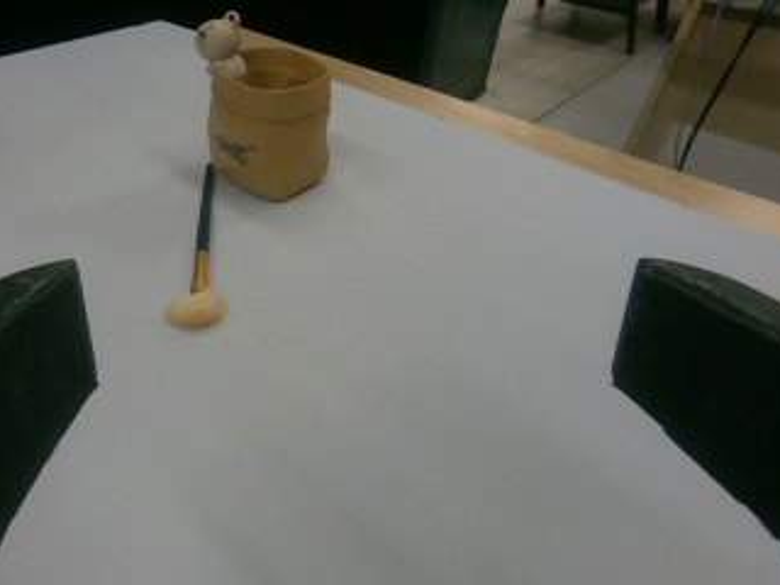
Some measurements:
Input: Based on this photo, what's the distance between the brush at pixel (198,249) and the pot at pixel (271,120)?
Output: 9.0 centimetres.
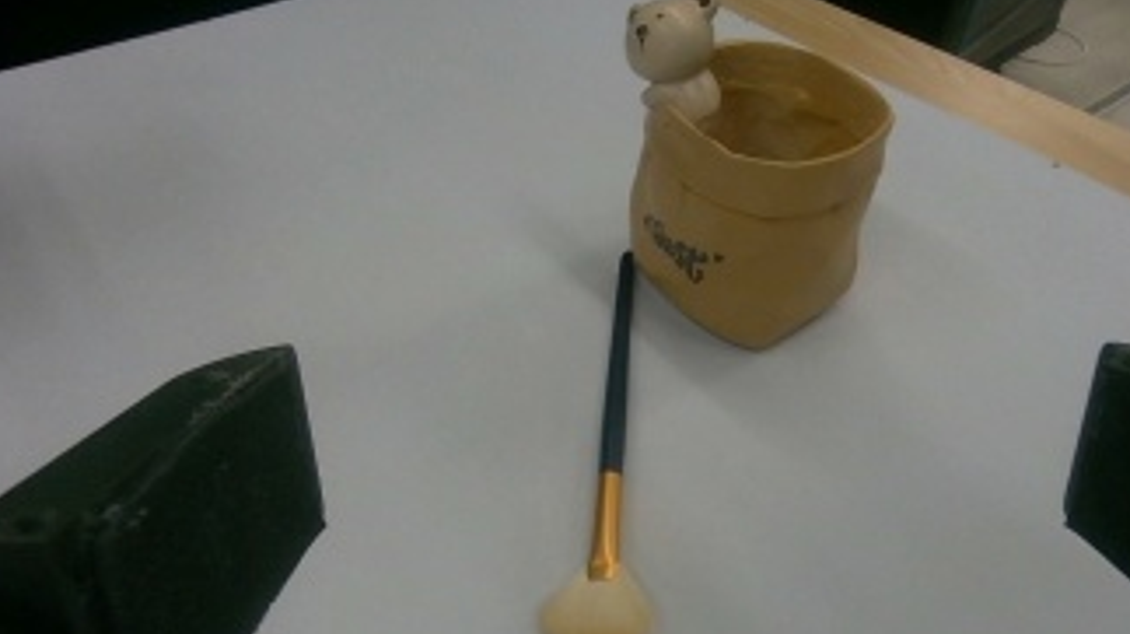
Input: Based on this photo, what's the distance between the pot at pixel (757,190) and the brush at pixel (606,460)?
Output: 9.2 centimetres.
